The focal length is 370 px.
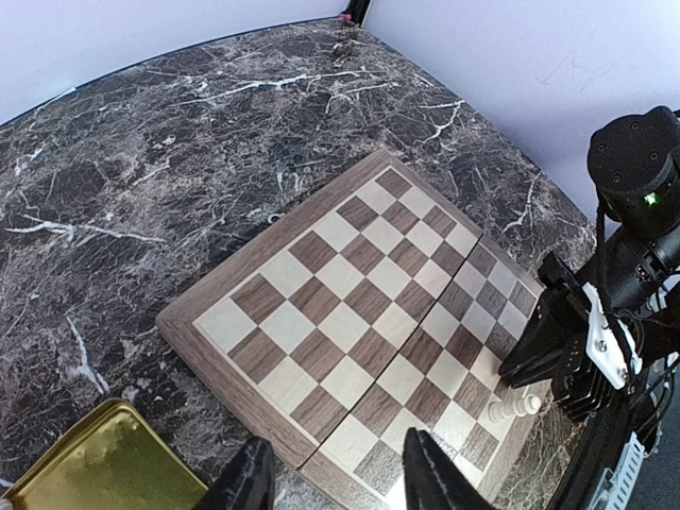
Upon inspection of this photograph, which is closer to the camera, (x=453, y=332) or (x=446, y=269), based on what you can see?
(x=453, y=332)

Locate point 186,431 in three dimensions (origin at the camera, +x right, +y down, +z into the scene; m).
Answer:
(-0.102, 0.124, 0.224)

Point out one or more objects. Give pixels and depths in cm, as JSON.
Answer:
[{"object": "checkered wooden chessboard", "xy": [319, 308], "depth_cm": 27.2}]

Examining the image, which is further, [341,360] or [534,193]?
[534,193]

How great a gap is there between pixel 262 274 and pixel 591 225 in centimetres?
51.6

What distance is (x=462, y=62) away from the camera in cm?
58.4

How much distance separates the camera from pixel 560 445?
284 mm

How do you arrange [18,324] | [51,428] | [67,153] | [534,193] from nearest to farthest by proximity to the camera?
[51,428]
[18,324]
[67,153]
[534,193]

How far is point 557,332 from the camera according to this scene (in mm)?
225

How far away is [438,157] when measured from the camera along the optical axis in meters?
0.443

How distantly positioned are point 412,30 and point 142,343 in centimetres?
70.4

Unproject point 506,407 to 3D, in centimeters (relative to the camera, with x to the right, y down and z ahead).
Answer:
(14.0, 12.1, 25.1)

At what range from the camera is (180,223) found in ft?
0.999

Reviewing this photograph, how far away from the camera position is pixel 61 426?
19.5 centimetres

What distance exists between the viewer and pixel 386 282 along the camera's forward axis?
29.8cm

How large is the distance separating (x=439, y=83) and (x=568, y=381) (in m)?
0.542

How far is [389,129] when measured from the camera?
0.446 metres

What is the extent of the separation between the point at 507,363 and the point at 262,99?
39.2 centimetres
